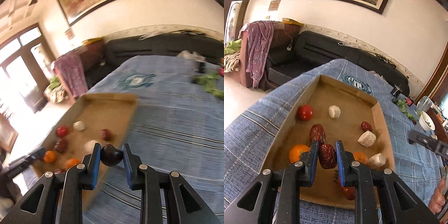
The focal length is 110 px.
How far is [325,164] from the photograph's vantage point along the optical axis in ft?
0.332

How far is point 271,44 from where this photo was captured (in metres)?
0.963

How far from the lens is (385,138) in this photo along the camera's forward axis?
227mm

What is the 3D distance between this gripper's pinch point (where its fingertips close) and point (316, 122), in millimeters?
87

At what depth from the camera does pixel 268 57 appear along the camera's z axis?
0.937m

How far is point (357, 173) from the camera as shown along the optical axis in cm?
6.7

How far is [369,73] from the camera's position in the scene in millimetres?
701

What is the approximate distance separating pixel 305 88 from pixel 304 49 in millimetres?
1378

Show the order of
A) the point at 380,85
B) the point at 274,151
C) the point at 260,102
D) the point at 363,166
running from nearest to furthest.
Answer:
the point at 363,166, the point at 274,151, the point at 260,102, the point at 380,85

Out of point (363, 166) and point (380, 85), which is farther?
point (380, 85)

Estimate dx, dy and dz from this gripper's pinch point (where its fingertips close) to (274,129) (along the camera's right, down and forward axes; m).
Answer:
(-0.092, -0.010, 0.028)

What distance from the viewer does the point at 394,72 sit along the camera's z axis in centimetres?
125.8

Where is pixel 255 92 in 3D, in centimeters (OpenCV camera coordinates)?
(-106.4, -27.2, 109.4)

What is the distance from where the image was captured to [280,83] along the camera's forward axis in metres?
1.058

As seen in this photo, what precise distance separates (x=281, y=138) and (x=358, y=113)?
214 mm

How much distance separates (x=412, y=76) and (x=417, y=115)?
1.221 meters

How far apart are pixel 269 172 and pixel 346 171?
0.196 feet

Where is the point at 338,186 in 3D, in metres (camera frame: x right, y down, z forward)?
(0.006, 0.114, 0.134)

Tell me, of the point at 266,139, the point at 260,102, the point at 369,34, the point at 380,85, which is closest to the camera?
the point at 266,139

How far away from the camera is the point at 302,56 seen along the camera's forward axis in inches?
51.78

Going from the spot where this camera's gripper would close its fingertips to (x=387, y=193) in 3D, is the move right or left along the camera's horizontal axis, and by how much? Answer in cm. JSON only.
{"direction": "right", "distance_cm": 4.5}

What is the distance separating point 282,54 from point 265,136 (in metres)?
1.367

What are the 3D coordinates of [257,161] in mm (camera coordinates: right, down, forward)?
(-111, 70, 107)

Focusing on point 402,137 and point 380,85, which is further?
point 380,85

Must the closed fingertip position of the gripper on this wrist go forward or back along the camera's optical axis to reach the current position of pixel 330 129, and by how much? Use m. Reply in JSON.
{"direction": "forward", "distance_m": 0.080}

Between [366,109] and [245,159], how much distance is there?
32.8cm

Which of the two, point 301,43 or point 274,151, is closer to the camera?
point 274,151
